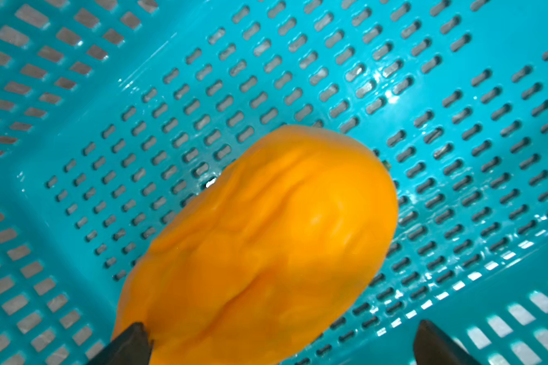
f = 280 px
Figure out whether the teal basket at (25, 46) lies left or right of the hand. left
Determine the left-right offset of the orange mango at (260, 271) from the fingertips. Use millimeters. 7mm to the left
Up or down, and how much, to bring the fingers in line with the teal basket at (25, 46) in the wrist camera picture (millimeters)? 83mm up
Based on the wrist camera, what up or down move of the end effector aligns it with the orange mango at (260, 271) (millimeters)? 24mm up
